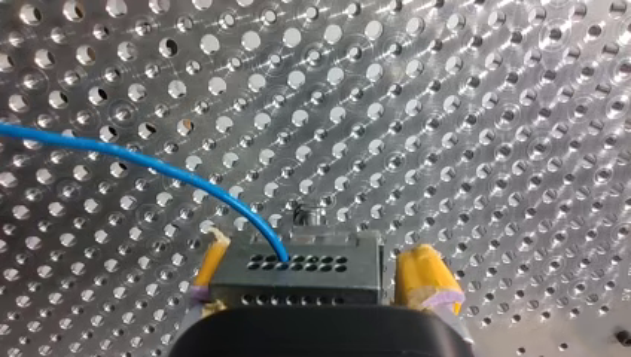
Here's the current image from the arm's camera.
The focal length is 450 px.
Looking through the camera, the metal connector located at (298,274) is about four inches away.
In camera coordinates, the surface at (98,280) has a depth of eleven inches.
distance from the metal connector located at (298,274) to the surface at (421,152) is roughly six inches
